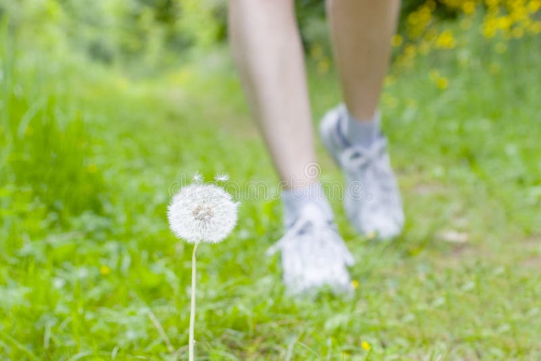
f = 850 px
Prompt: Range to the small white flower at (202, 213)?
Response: 66.3 cm

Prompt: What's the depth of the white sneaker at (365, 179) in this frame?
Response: 110.9 cm

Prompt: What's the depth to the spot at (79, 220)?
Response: 105.1 cm

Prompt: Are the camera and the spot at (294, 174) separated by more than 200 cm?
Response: No

